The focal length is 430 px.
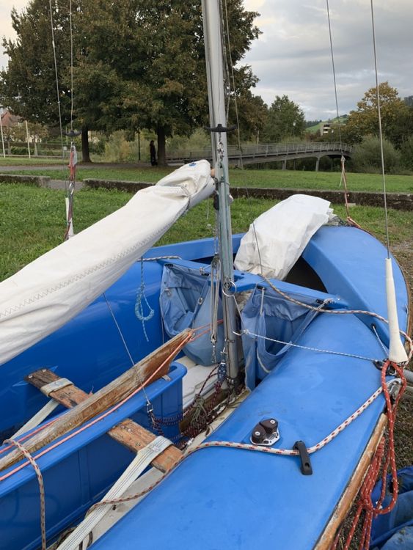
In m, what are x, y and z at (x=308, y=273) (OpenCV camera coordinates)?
(0.90, -0.02, 3.76)

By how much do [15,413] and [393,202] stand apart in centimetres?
886

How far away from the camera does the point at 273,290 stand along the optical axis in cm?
258

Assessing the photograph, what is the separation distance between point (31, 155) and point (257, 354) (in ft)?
124

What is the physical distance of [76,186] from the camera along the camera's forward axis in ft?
39.5

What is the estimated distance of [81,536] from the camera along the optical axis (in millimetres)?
1310

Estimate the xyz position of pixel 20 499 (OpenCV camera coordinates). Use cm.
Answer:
(-65, 79, 151)

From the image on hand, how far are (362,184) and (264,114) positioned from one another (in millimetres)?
6718

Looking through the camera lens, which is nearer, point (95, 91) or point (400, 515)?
point (400, 515)

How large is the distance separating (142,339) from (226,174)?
1.43 metres

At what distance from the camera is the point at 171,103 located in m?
16.5

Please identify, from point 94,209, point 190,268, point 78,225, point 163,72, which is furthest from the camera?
point 163,72

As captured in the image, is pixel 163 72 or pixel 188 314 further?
pixel 163 72

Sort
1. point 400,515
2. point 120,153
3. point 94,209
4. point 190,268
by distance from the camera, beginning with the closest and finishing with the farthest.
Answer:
1. point 400,515
2. point 190,268
3. point 94,209
4. point 120,153

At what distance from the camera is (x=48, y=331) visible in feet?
4.90

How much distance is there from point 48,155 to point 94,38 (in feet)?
68.3

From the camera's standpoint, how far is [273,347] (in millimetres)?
2668

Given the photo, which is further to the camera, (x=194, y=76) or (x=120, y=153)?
(x=120, y=153)

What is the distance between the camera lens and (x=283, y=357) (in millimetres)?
2215

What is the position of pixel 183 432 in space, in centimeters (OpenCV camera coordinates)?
(-13, 90, 243)

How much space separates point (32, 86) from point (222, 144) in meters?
24.1

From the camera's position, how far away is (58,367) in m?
2.37

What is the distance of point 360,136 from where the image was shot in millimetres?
39812
